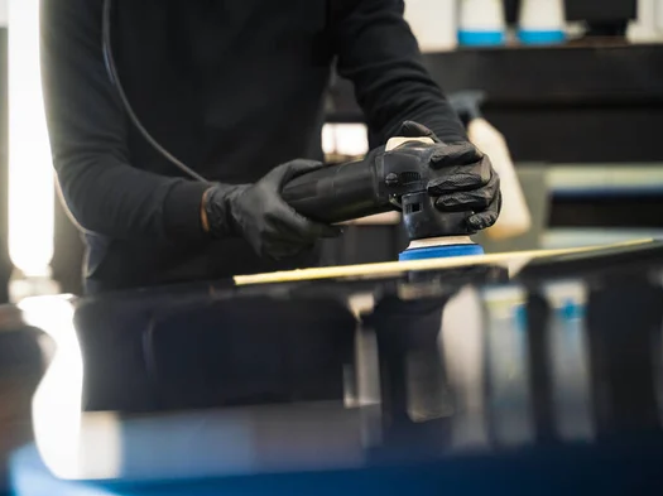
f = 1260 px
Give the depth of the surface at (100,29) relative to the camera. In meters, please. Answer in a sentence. Relative to the camera, the surface at (100,29) sits at a depth of 2.17 m.
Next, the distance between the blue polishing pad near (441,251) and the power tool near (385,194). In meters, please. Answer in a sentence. Taking depth into account, the blue polishing pad near (441,251) and the power tool near (385,194) are 0.12 m apart.
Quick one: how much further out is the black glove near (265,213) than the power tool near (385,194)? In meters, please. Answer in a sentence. From the camera, the black glove near (265,213) is more distant than the power tool near (385,194) by 0.25 m.
